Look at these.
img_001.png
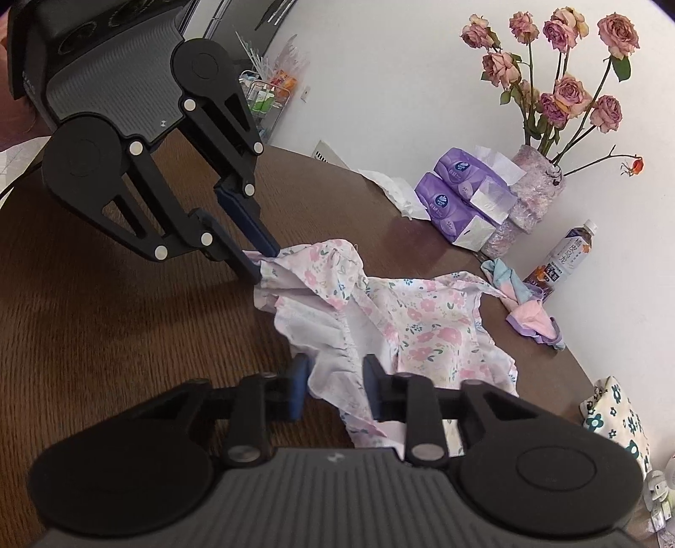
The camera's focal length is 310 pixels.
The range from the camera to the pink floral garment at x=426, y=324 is 263mm.
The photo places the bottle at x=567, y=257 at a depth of 481mm.
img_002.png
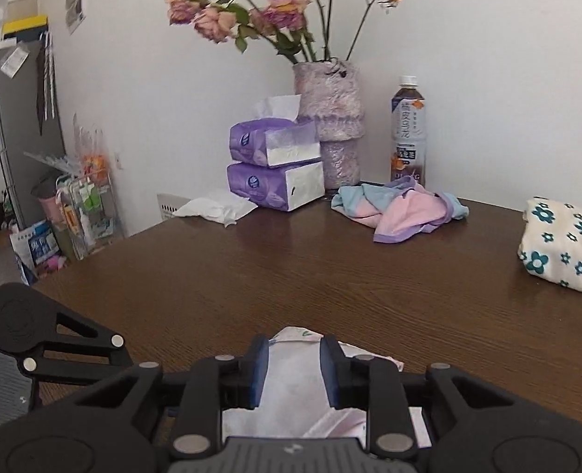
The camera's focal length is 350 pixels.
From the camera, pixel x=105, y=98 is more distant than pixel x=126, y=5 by 367mm.
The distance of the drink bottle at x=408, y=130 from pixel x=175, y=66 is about 835mm.
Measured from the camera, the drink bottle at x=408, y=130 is 544mm away.
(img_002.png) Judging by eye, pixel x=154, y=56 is 1067mm from the camera.
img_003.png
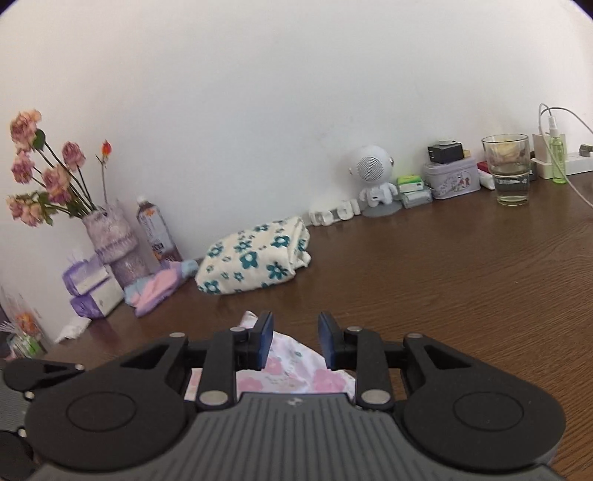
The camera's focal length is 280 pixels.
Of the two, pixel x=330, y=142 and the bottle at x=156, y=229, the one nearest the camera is pixel x=330, y=142.
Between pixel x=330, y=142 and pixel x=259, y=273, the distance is 320mm.
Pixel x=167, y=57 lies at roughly 497mm from the camera.
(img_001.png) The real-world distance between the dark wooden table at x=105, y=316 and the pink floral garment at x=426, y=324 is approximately 238mm.
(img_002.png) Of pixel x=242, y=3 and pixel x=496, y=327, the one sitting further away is pixel x=242, y=3.
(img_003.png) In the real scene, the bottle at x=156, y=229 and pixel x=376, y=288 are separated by 550mm, point to point.
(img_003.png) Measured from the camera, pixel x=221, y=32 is 460mm away.
